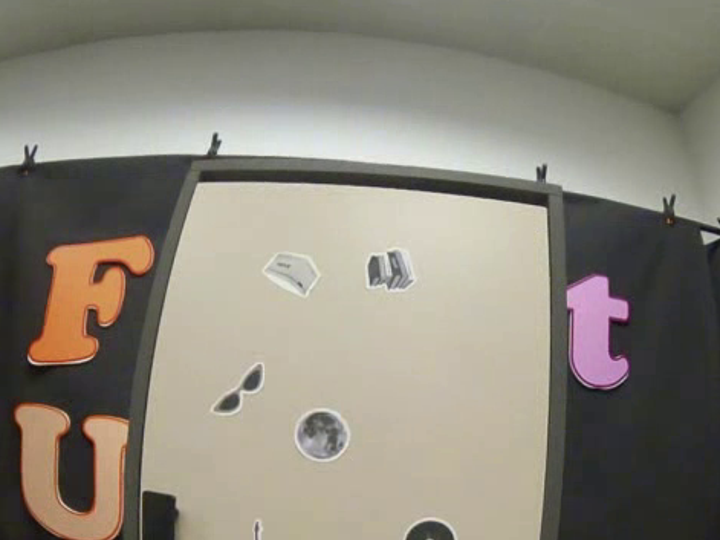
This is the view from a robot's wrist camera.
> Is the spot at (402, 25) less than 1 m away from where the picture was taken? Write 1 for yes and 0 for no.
0
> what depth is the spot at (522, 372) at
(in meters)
Around 0.399 m.
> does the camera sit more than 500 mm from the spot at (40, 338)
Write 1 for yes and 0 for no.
1
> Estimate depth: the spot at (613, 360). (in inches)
Around 40.4 in.
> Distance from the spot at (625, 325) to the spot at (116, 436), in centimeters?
Around 118.0 cm.
